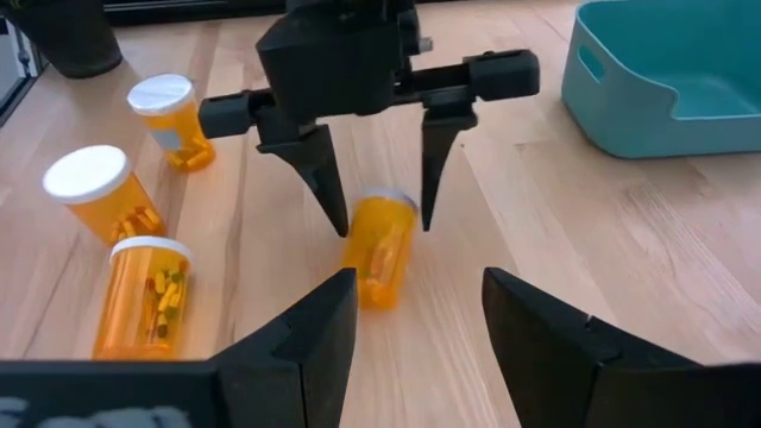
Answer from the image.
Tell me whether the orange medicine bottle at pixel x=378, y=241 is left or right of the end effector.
Should be left.
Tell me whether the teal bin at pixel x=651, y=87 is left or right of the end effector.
Should be right.
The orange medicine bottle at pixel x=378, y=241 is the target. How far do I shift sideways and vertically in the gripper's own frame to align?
Move the gripper 1.3 cm to the left and 4.1 cm down.
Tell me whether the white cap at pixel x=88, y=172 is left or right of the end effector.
Should be left.
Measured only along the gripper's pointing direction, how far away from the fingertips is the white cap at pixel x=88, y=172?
It's 12.6 cm.
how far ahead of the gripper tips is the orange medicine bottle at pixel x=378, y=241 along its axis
It's 11.7 cm.
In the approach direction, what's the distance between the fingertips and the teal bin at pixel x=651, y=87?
18.5 cm from the fingertips.
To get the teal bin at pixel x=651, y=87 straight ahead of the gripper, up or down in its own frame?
For pointing at the teal bin at pixel x=651, y=87, the required vertical shift in the gripper frame is up.
